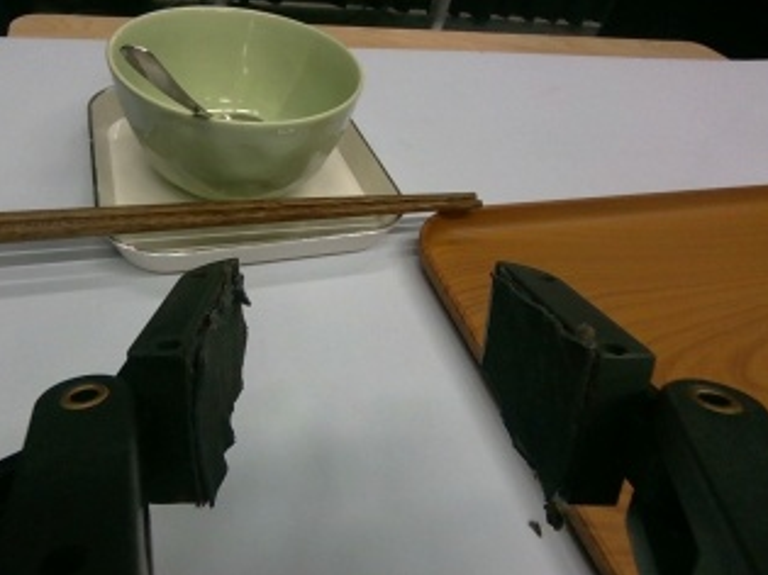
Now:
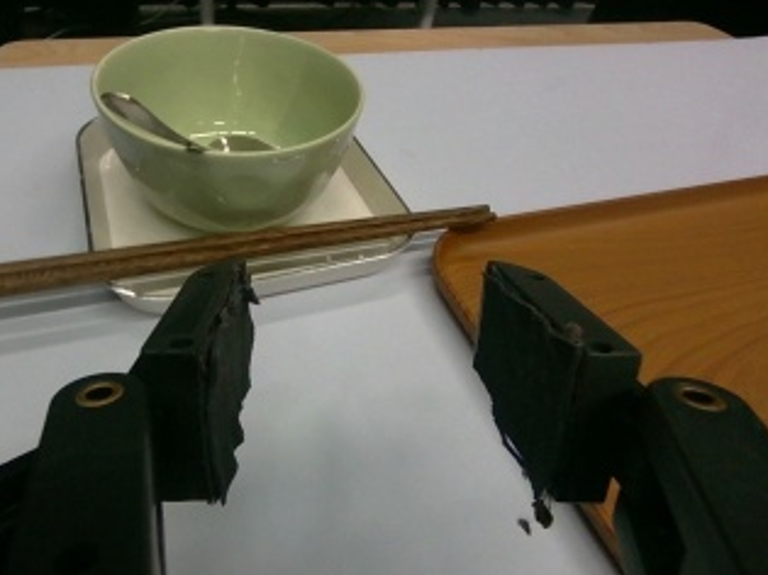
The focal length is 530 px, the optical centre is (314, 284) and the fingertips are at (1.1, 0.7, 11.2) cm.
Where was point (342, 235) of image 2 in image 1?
[335, 209]
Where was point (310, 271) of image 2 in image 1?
[303, 241]
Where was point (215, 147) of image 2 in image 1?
[221, 118]
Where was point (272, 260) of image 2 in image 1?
[266, 229]
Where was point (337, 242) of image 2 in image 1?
[330, 216]
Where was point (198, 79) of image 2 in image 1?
[208, 56]
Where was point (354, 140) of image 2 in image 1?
[352, 123]
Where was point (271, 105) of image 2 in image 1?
[276, 87]
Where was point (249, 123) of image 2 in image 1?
[254, 102]
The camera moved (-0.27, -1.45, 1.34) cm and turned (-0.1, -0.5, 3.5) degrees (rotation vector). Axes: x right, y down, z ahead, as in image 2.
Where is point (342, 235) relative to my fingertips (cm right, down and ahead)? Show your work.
Match in image 1: (335, 209)
Lens distortion: small
With the camera's turn undone = (335, 209) rotated by (0.1, 0.5, -3.5) degrees = (335, 207)
Shift in y = 207 - 235 = -28 px
Pixels from centre = 207 - 284 = -77 px
Depth = (focal length * move down - pixels from centre * move ahead) / shift = (530 * (-1.45) - (-77) * 1.34) / (-28) = (-768.5 - (-103.18)) / (-28) = -665.32 / (-28) = 23.8 cm
Right of the camera = (x - centre x) * depth / focal length = (342 - 314) * 23.8 / 530 = 1.3 cm
Down from the camera = (y - centre y) * depth / focal length = (235 - 284) * 23.8 / 530 = -2.2 cm
From the fingertips = (right, down, depth) - fingertips = (1.3, -2.2, 23.8) - (1.1, 0.7, 11.2) = (0.2, -2.9, 12.6) cm
Between the fingers? no
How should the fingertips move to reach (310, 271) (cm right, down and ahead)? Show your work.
Match in image 1: (303, 241)
Lens distortion: small
With the camera's turn undone = (303, 241) rotated by (0.1, 0.5, -3.5) degrees = (305, 241)
Shift in y = 241 - 271 = -30 px
Pixels from centre = 241 - 284 = -43 px
Depth = (focal length * move down - pixels from centre * move ahead) / shift = (530 * (-1.45) - (-43) * 1.34) / (-30) = (-768.5 - (-57.62)) / (-30) = -710.88 / (-30) = 23.7 cm
Right of the camera = (x - centre x) * depth / focal length = (310 - 314) * 23.7 / 530 = -0.2 cm
Down from the camera = (y - centre y) * depth / focal length = (271 - 284) * 23.7 / 530 = -0.6 cm
From the fingertips = (right, down, depth) - fingertips = (-0.2, -0.6, 23.7) - (1.1, 0.7, 11.2) = (-1.3, -1.3, 12.5) cm
Between the fingers? no
